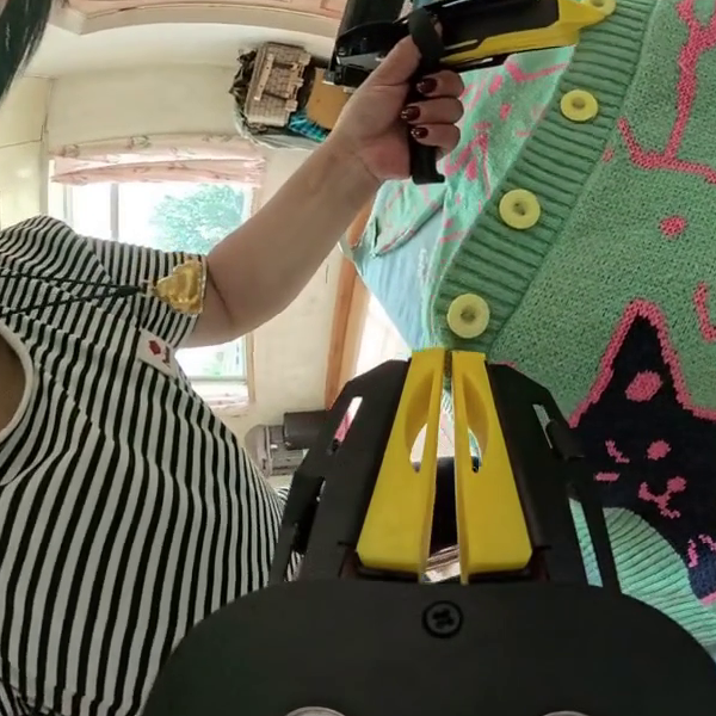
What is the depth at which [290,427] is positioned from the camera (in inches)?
156.84

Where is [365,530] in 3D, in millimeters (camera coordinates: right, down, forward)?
(0, 36, 65)

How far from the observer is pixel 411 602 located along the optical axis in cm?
4.6

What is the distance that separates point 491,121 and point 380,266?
0.48 m

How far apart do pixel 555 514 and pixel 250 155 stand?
10.341ft

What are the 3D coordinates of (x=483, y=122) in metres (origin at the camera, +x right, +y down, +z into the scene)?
(0.138, -0.295, 0.336)

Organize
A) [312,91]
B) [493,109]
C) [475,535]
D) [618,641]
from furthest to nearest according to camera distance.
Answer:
[312,91]
[493,109]
[475,535]
[618,641]

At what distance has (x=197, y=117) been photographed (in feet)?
7.62

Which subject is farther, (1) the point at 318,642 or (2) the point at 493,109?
(2) the point at 493,109

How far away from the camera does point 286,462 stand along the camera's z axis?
4.04m

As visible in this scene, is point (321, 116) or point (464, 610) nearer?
point (464, 610)

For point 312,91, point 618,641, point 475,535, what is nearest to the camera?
point 618,641

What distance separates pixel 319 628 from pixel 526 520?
1.82 inches

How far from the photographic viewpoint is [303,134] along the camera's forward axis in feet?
6.60

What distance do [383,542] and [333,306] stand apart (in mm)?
3465

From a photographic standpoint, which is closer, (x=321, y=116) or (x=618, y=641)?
(x=618, y=641)

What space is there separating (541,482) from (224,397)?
4.24 metres

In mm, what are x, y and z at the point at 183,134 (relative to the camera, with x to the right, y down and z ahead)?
(-1599, -1849, 2382)

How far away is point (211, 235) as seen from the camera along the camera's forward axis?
305.6cm

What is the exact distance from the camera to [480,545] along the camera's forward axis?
0.06 meters

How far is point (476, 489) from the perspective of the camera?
0.224 ft

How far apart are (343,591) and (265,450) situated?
169.86 inches

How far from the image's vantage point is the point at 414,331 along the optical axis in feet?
1.97
